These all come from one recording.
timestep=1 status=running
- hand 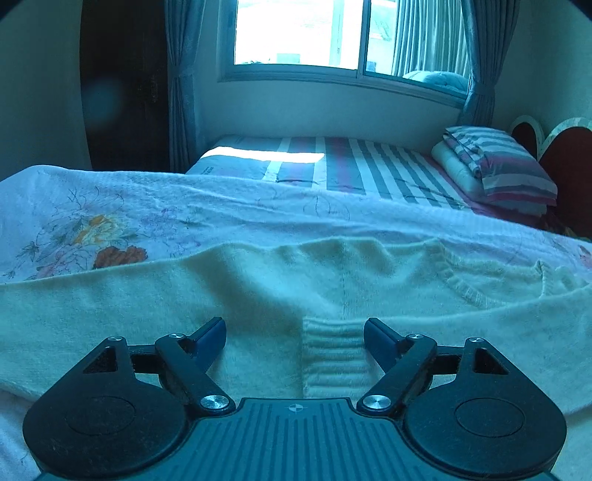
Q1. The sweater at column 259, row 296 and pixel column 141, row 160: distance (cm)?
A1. 211.3 cm

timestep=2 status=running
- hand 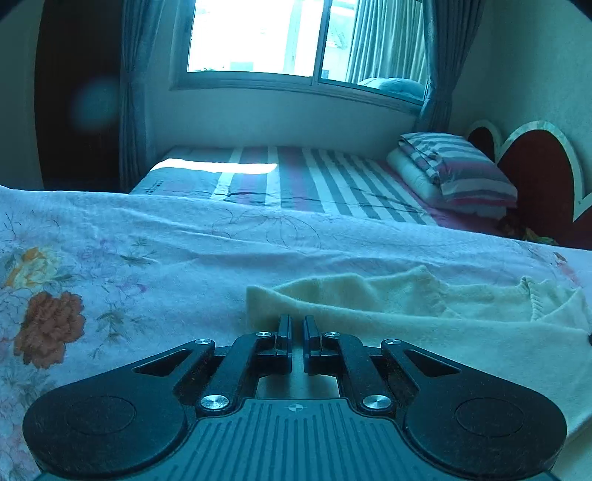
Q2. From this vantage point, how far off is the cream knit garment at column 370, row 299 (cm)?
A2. 18.4 cm

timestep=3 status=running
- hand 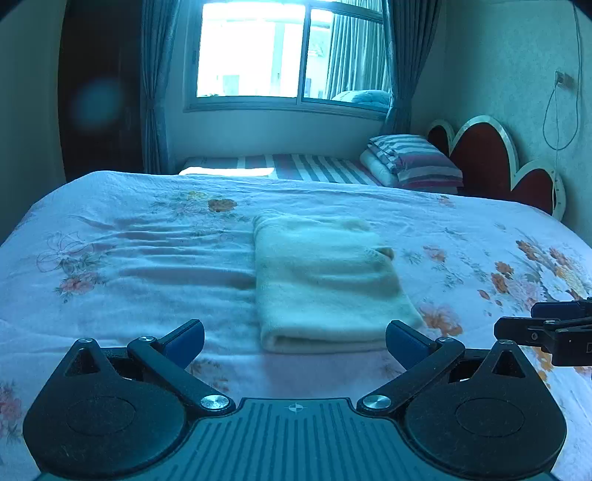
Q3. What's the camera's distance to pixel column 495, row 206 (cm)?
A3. 78.1 cm

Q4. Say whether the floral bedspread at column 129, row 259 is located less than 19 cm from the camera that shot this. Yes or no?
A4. no

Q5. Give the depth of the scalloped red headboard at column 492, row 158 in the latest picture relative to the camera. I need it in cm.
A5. 142.6 cm

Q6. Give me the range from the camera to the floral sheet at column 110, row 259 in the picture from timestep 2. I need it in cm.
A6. 18.1 cm

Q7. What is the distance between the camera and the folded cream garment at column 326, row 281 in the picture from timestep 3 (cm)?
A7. 34.7 cm

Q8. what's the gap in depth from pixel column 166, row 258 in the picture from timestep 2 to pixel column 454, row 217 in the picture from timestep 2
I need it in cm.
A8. 94.4 cm

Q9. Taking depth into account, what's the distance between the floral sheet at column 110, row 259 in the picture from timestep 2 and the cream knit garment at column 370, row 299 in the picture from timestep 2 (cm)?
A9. 19.7 cm

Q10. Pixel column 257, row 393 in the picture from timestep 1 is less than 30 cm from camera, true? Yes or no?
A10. yes

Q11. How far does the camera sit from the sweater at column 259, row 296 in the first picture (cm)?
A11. 17.5 cm

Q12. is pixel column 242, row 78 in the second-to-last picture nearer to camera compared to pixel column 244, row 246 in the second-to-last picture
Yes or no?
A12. no

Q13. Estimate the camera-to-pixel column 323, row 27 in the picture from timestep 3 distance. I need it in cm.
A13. 247.6 cm

